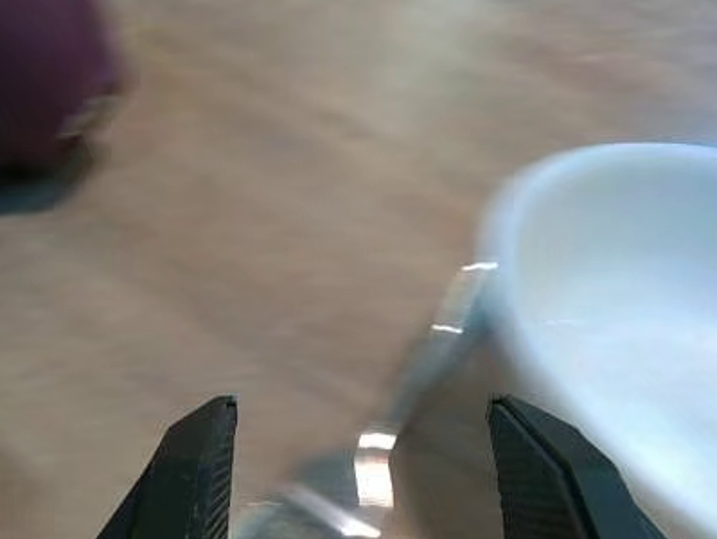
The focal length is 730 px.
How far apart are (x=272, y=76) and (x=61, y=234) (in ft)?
0.450

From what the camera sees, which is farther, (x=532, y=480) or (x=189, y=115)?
(x=189, y=115)

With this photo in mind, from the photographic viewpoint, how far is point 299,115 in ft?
0.979

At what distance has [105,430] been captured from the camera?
0.166 meters

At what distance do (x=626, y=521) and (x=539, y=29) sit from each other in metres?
0.384

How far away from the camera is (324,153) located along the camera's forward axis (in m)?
0.280

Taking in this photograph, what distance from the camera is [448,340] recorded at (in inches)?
8.35

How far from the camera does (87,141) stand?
25.5 centimetres

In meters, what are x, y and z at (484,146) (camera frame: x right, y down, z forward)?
(0.050, -0.050, 0.307)

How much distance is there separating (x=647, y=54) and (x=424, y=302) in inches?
10.64

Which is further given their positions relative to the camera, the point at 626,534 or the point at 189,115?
the point at 189,115

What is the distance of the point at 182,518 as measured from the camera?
74mm

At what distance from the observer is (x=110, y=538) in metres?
0.072

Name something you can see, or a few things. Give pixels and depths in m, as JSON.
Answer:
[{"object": "fork", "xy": [338, 505], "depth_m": 0.164}]

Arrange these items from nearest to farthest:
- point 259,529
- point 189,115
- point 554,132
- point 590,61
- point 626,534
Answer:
point 626,534 → point 259,529 → point 189,115 → point 554,132 → point 590,61

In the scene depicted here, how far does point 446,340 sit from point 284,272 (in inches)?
2.09

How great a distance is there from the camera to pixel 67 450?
0.524 ft

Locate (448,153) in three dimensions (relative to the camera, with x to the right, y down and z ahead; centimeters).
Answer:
(3.4, -4.6, 29.7)
